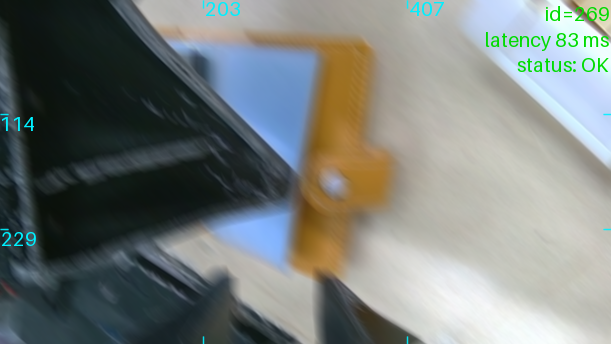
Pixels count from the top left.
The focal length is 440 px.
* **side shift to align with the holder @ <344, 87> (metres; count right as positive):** 0.027
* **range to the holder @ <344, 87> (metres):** 0.174
